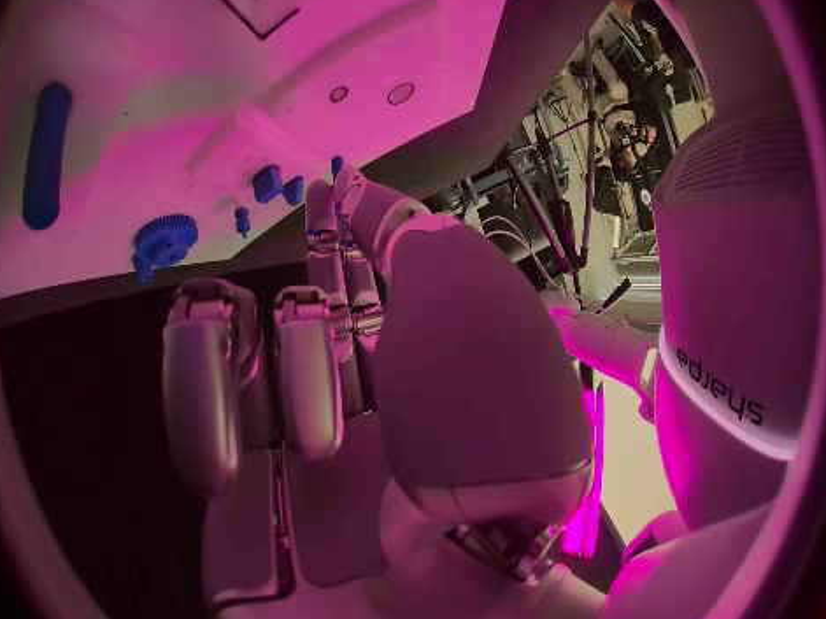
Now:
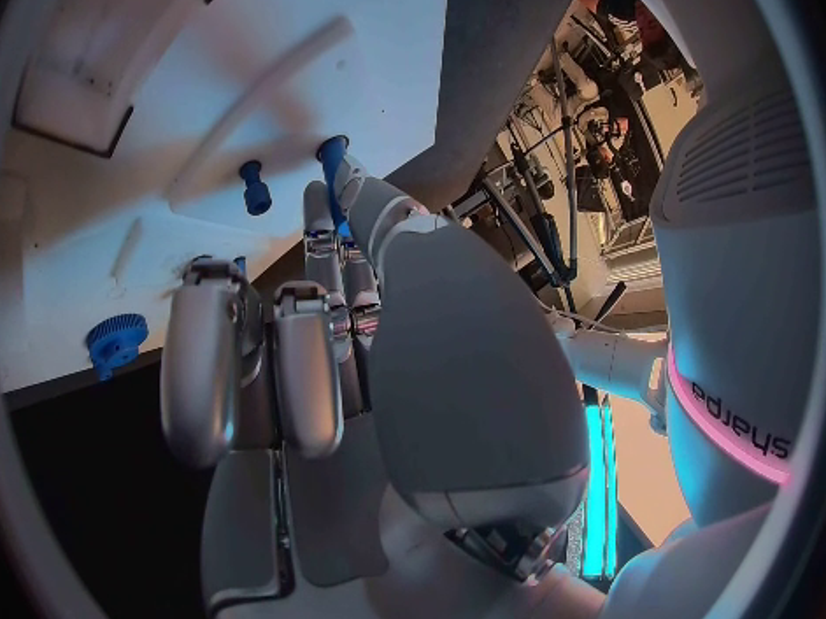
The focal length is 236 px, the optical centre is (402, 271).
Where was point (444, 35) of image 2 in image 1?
[499, 21]
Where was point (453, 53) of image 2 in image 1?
[503, 36]
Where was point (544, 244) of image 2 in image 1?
[558, 230]
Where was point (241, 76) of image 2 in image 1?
[358, 16]
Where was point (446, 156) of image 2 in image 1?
[480, 124]
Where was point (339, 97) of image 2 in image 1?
[417, 52]
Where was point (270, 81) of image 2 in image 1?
[377, 27]
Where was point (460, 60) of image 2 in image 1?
[507, 42]
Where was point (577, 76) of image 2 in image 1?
[609, 75]
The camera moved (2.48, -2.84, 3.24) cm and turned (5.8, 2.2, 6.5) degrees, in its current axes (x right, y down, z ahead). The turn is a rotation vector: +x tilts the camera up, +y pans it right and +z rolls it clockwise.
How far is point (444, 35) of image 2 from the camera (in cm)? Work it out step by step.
Same point in image 1: (499, 21)
Lens distortion: too large to triangulate
Depth: about 11.0 cm
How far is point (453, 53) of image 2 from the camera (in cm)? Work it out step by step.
Same point in image 1: (503, 36)
Lens distortion: too large to triangulate
Depth: about 12.7 cm
